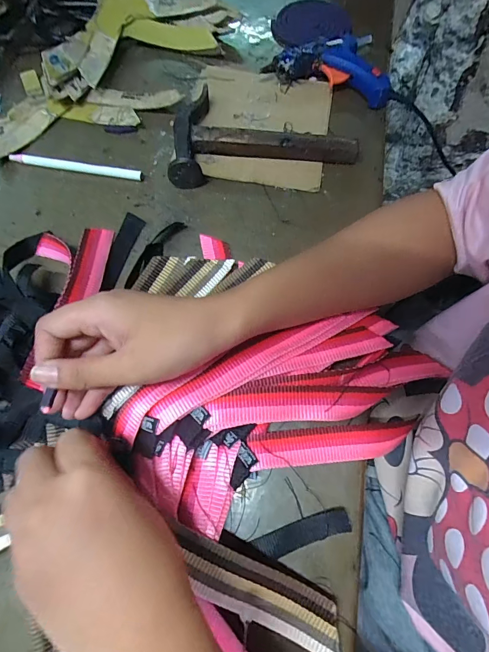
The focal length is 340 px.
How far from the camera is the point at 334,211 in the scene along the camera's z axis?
33.9cm

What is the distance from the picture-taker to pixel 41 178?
1.147ft

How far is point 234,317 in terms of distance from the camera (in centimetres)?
21.6

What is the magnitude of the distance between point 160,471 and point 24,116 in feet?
1.33

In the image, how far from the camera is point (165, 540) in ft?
0.58

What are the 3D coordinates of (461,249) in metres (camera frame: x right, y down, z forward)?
(0.169, -0.060, 0.259)

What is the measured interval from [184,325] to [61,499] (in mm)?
103

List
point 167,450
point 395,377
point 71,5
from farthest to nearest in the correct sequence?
1. point 71,5
2. point 395,377
3. point 167,450

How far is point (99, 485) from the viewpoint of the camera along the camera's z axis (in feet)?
0.56

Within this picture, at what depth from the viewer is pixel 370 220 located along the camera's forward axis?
0.26 m

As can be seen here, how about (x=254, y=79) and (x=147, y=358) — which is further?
(x=254, y=79)

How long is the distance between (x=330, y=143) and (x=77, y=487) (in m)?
0.35

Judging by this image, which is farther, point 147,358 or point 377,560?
point 377,560

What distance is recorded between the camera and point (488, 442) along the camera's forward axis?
0.22 metres

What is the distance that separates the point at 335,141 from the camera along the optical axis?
1.100 feet

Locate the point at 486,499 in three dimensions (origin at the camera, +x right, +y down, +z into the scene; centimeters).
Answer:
(14.8, 10.6, 20.8)

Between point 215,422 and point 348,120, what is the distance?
361 millimetres

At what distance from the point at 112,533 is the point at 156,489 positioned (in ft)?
0.21

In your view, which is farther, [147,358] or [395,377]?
[395,377]

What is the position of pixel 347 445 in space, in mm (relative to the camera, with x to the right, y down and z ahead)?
(78, 90, 258)

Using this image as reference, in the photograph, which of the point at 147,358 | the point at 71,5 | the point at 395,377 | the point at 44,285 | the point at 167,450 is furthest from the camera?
the point at 71,5

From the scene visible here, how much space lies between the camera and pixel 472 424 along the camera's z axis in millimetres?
232

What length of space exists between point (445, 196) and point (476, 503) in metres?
0.21
